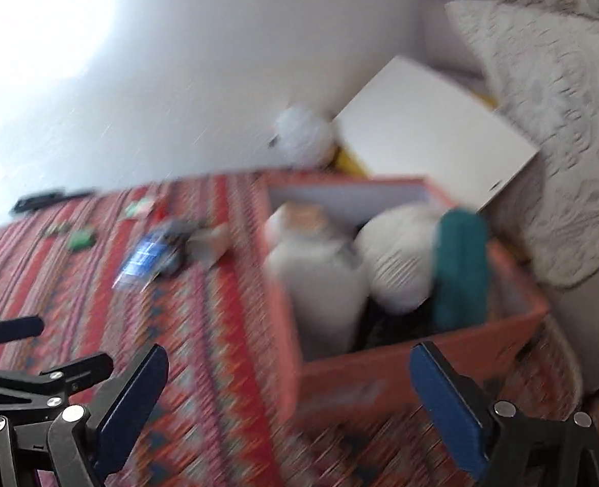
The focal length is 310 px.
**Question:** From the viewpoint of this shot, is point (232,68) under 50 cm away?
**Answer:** no

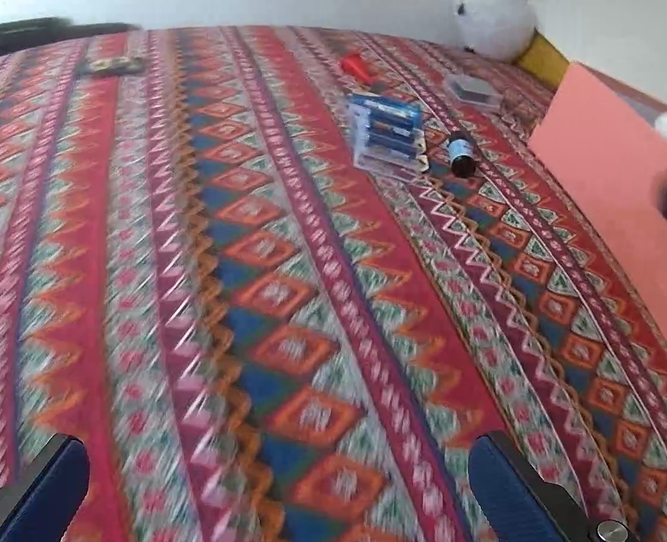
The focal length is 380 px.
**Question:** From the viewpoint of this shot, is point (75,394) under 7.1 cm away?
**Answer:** no

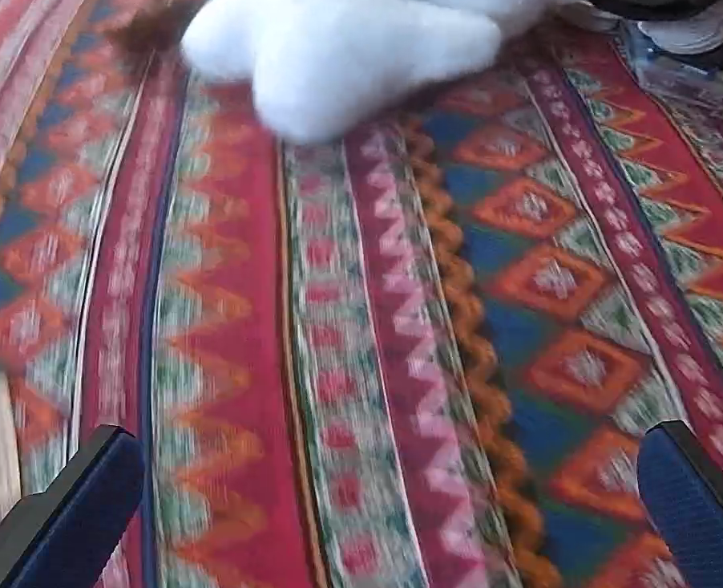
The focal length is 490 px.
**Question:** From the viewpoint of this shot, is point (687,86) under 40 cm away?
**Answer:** yes

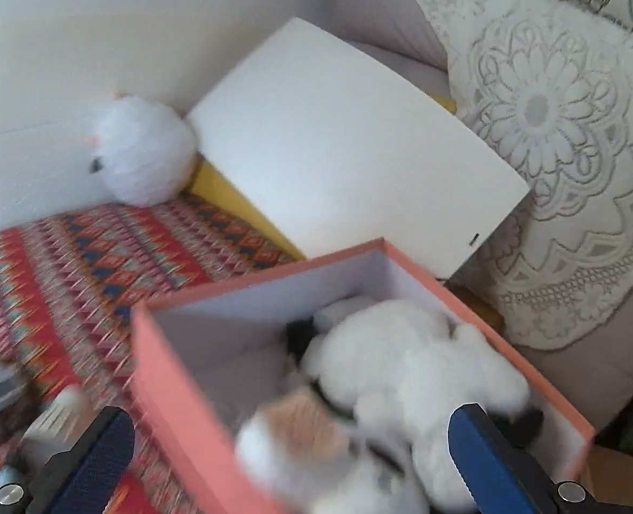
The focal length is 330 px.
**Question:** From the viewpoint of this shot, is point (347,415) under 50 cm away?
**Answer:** yes

